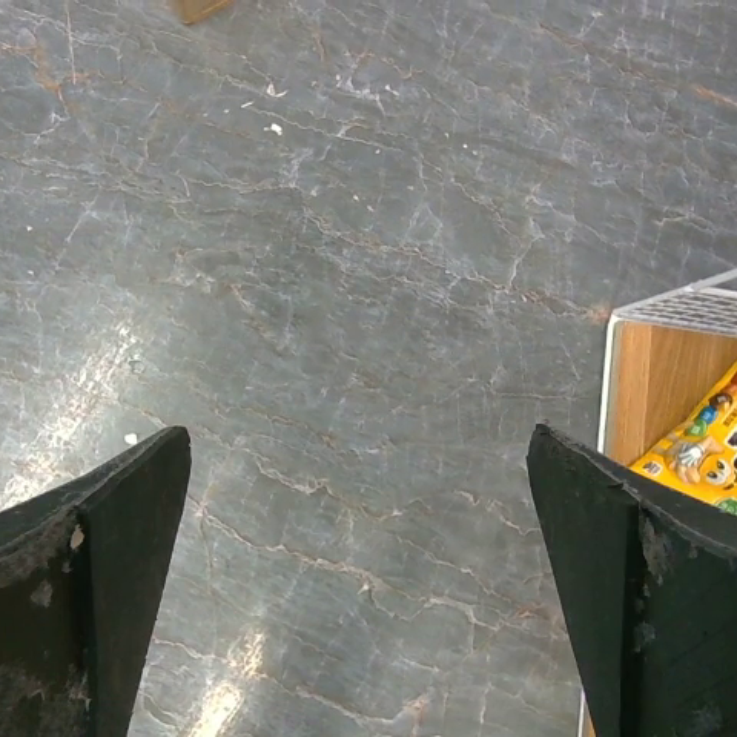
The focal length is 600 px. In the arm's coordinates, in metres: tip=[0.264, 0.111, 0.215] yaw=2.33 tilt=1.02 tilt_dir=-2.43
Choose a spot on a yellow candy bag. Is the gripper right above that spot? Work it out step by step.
Yellow candy bag: pixel (714, 459)
Where the gripper would land: (329, 447)
Gap right in the image ~ 0.210 m
Gap up in the image ~ -0.009 m
Image right, in the arm's axes = (cos(yaw), sin(yaw)) = (cos(2.33), sin(2.33)) = (-0.688, 0.725)
Image up, in the arm's axes = (-sin(yaw), cos(yaw)) = (-0.725, -0.688)
Move = gap right * image right + gap up * image up = 0.210 * (-0.688, 0.725) + (-0.009) * (-0.725, -0.688) = (-0.138, 0.158) m
Goal = tip + move = (0.264, 0.111) + (-0.138, 0.158) = (0.126, 0.269) m
Distance to move = sqrt((-0.138)**2 + 0.158**2) = 0.210 m
Lined up (within 0.02 m)? 0.210 >= 0.02, so no
